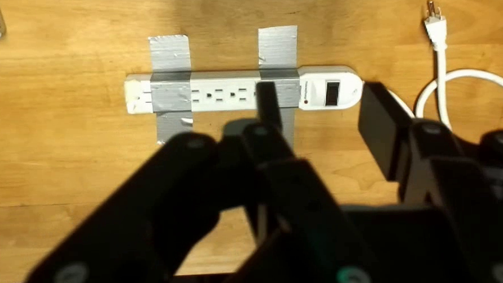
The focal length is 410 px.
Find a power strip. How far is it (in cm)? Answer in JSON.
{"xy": [330, 83], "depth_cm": 50.6}
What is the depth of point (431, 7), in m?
0.505
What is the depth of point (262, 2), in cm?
49.5
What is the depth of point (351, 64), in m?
0.532
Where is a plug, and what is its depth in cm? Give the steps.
Location: (436, 23)
Endpoints: (433, 1), (437, 51)
Span in the image = √((437 − 433)² + (51 − 1)²) = 50 px
Real span ≈ 6.1 cm
Depth = focal length × real span ÷ span in the image = 410 × 6.1 ÷ 50 = 50.0 cm
